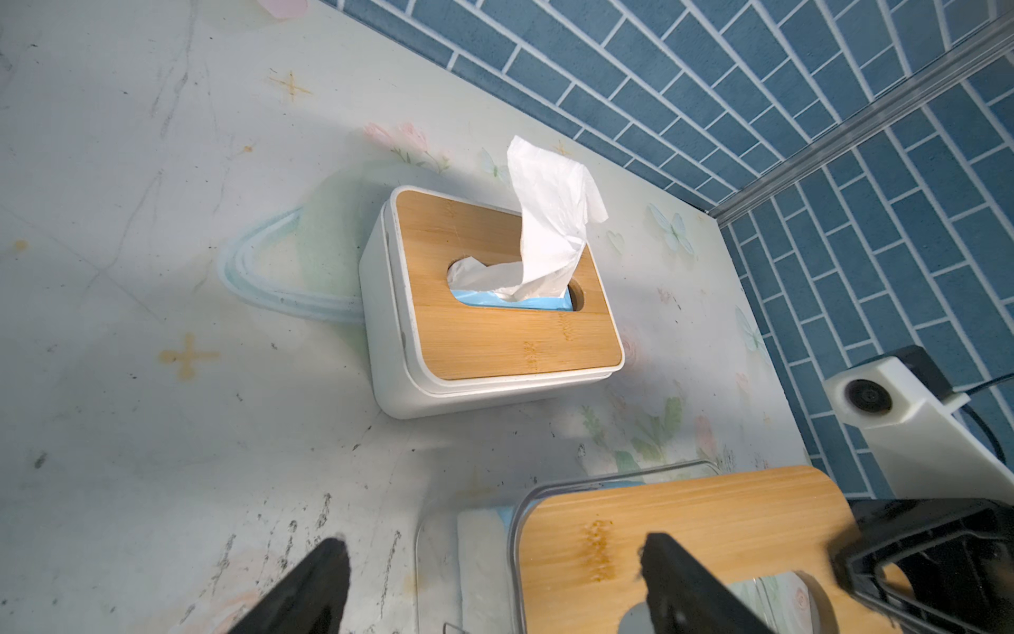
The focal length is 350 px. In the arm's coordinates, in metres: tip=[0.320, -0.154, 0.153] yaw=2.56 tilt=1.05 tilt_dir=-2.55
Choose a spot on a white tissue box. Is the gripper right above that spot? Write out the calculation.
White tissue box: pixel (456, 357)
Going straight down, the gripper lands at: (356, 534)
Offset right in the image ≈ 0.021 m
Offset up in the image ≈ 0.079 m
Image right, in the arm's axes = (cos(yaw), sin(yaw)) = (cos(2.56), sin(2.56)) = (-0.836, 0.549)
Image up, in the arm's axes = (-sin(yaw), cos(yaw)) = (-0.549, -0.836)
Move = offset right * image right + offset up * image up = 0.021 * (-0.836, 0.549) + 0.079 * (-0.549, -0.836) = (-0.061, -0.055) m
New position = tip + move = (0.320, -0.154) + (-0.061, -0.055) = (0.259, -0.209) m
Length of the move = sqrt((-0.061)^2 + (-0.055)^2) = 0.082 m
Lined up (within 0.02 m)? 0.082 >= 0.02, so no
